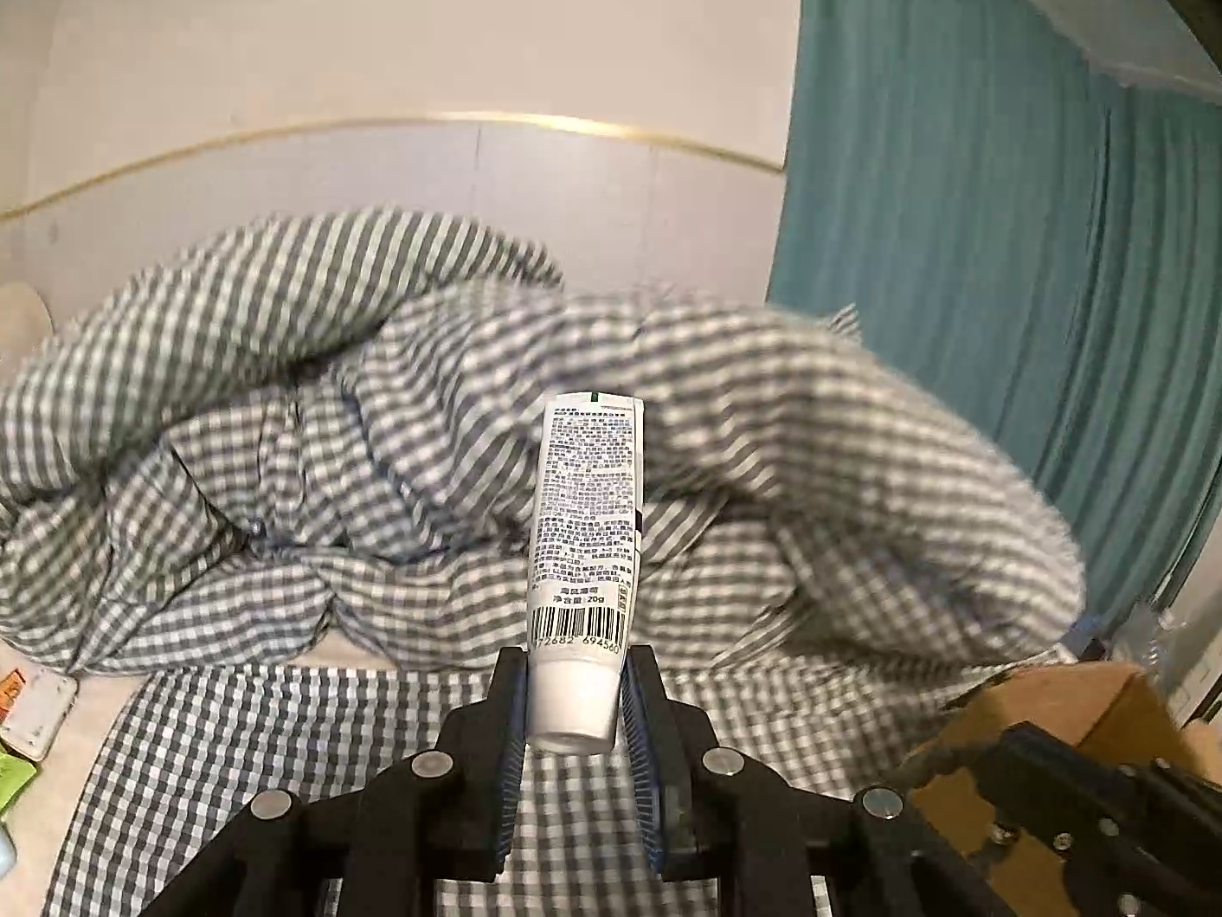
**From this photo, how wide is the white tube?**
1.1 inches or so.

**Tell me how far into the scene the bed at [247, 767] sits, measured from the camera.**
13.5 inches.

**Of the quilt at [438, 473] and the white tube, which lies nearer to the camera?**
It's the white tube.

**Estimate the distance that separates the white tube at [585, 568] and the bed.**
I'd say 15.3 inches.

